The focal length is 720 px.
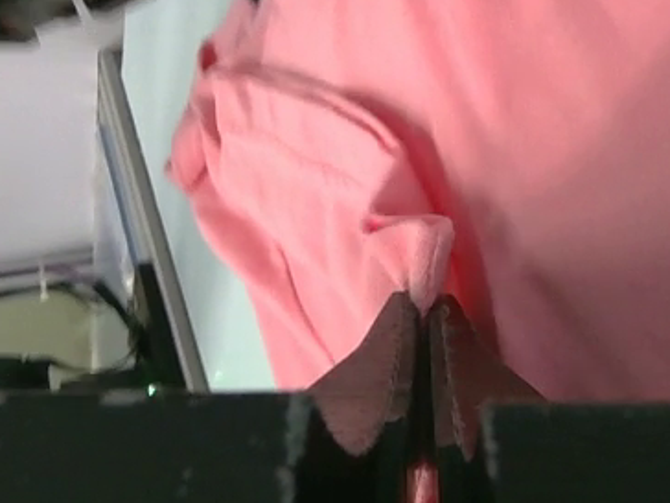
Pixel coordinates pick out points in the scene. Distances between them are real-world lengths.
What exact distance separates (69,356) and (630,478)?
82.7cm

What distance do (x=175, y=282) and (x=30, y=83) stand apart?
261 millimetres

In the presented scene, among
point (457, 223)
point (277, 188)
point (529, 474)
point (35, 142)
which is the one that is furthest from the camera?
point (35, 142)

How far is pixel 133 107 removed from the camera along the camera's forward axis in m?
0.504

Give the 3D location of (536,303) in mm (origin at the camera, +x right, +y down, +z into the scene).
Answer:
(43, 11, 146)

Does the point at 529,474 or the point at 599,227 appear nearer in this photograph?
the point at 529,474

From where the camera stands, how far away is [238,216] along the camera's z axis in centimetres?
27.0

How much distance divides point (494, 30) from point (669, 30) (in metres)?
0.041

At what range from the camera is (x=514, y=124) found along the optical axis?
0.461ft

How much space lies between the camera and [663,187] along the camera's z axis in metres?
0.114

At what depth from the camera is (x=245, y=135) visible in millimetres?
241

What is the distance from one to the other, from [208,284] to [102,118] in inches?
11.67

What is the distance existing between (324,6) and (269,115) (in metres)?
0.042

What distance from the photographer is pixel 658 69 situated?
110 millimetres

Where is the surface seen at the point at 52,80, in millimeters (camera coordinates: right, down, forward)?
(-231, -142, 606)

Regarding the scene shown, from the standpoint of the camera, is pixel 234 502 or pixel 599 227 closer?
pixel 234 502

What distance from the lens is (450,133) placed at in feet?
0.520

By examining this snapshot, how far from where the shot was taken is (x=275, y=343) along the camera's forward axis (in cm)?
26.5

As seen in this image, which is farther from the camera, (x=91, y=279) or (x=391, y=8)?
(x=91, y=279)

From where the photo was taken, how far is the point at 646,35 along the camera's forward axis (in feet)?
0.362

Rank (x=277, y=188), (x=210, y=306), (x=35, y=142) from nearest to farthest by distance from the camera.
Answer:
(x=277, y=188) → (x=210, y=306) → (x=35, y=142)

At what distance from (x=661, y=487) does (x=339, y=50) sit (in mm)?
176

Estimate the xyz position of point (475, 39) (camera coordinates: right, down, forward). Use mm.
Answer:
(30, -45, 145)
